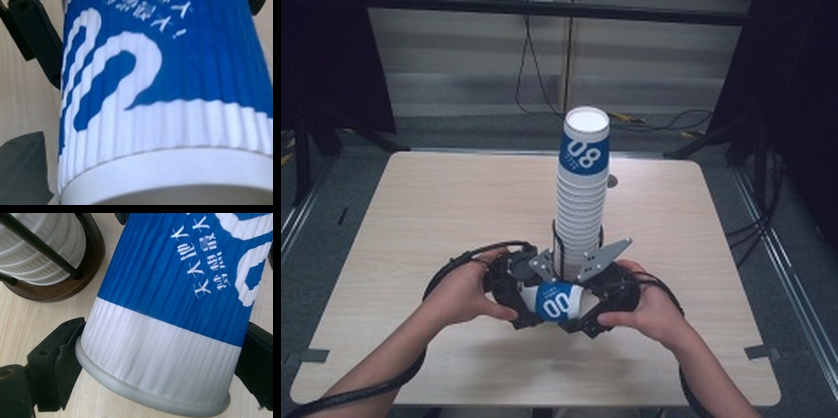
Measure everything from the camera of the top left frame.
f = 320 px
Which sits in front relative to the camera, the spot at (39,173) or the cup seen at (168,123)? The cup seen at (168,123).
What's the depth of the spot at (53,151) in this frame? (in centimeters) 19.2 centimeters.
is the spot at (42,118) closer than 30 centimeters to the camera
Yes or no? Yes.
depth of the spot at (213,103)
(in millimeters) 52 millimeters.
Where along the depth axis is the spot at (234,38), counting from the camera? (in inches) 2.5 inches.
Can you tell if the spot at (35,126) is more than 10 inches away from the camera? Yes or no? No.
